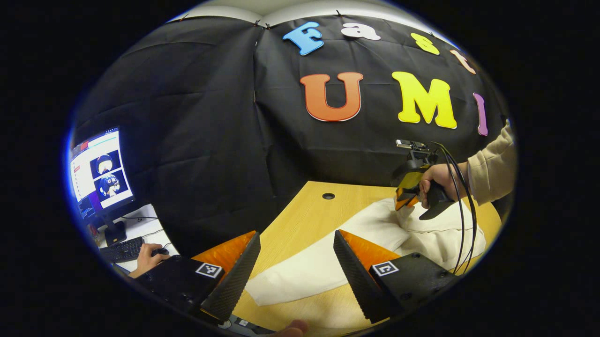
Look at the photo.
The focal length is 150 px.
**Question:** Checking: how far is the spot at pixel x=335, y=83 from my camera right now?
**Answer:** 0.572 meters.

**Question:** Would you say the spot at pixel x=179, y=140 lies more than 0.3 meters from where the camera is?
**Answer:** Yes.

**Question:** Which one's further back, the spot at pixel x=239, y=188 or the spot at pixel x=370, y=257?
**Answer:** The spot at pixel x=239, y=188.

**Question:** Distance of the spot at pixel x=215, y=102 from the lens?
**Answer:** 0.580 meters.

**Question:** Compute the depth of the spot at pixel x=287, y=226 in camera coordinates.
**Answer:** 0.425 meters.

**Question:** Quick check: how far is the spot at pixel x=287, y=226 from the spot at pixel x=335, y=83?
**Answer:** 0.708 meters.

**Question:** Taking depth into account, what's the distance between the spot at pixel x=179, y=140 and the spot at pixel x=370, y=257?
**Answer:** 0.790 meters.

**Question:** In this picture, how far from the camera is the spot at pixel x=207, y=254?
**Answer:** 0.082 meters.

